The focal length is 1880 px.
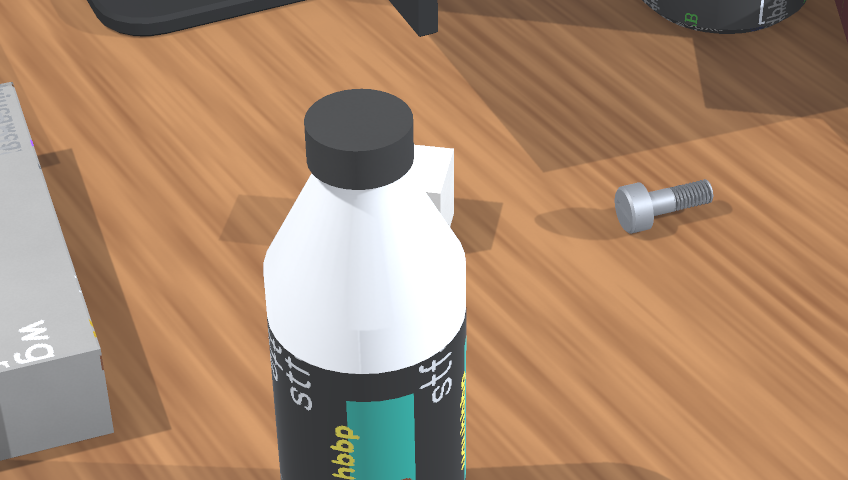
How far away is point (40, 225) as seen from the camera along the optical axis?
0.688m

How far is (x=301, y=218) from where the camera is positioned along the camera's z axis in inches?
20.84

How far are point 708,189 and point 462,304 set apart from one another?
0.225 m

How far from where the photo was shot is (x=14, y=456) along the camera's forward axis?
2.136 ft

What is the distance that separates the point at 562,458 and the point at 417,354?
129 millimetres

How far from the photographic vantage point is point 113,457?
2.138 feet

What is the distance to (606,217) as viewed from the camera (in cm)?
75.4

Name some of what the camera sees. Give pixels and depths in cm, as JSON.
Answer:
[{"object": "bottle", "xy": [366, 307], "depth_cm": 52.4}]

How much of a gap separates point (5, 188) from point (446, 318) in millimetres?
237

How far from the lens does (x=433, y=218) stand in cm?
53.5

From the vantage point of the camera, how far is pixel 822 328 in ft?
2.296

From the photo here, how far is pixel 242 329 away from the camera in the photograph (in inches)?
27.69

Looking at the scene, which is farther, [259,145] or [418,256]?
[259,145]

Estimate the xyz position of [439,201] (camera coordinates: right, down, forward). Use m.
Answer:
(0.006, -0.015, 0.718)

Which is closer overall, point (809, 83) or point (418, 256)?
point (418, 256)

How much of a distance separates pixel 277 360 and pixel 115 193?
0.782 feet

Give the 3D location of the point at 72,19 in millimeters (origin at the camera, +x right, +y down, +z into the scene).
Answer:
(-163, -102, 876)

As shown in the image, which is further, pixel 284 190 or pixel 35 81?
pixel 35 81
